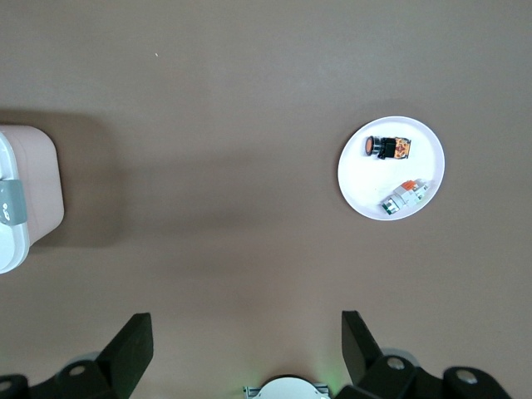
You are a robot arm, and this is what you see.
Give your best guess for how wide the white plate is. Tell me briefly.
I'd put it at 7.3in.

